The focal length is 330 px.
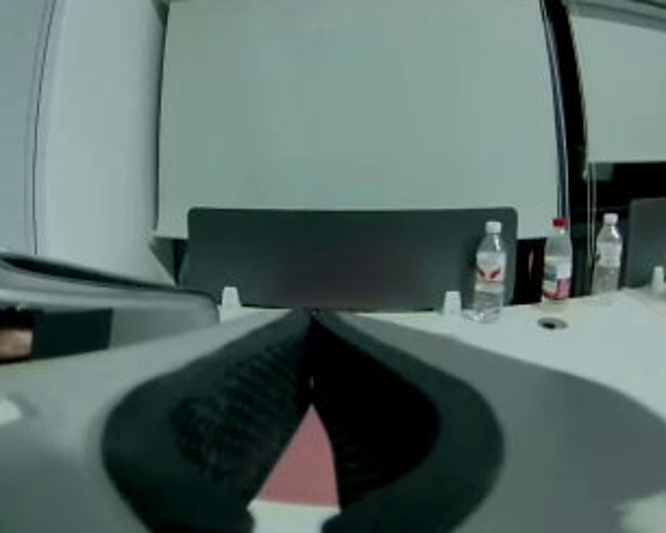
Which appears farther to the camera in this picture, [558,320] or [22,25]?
[558,320]

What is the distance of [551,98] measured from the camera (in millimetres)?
825

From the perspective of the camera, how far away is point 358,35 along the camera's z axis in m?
0.779

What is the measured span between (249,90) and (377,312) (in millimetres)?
704

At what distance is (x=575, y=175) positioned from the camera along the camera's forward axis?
94.5 cm

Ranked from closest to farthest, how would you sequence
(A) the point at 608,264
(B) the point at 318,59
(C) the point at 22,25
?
(C) the point at 22,25, (A) the point at 608,264, (B) the point at 318,59

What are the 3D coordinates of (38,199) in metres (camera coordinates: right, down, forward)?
(-0.629, -0.093, 0.554)

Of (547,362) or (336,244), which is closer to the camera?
(547,362)

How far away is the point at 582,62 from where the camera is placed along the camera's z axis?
0.824 meters

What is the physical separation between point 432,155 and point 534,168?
0.332 meters

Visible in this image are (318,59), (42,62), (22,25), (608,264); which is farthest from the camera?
(318,59)

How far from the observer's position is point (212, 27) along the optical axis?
2.532 feet

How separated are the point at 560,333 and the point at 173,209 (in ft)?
3.500

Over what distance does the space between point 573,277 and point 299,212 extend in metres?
0.959

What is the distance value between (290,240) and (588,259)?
997 millimetres

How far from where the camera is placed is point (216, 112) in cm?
85.7

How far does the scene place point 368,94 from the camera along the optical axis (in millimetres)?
833

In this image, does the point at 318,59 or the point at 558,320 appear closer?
the point at 558,320

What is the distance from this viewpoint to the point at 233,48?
0.794m

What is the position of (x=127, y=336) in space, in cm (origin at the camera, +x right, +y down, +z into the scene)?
(-7.0, 2.8, 10.8)

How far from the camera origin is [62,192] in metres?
0.612

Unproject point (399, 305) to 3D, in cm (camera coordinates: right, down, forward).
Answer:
(15.8, 9.6, 81.9)

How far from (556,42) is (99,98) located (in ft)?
4.710
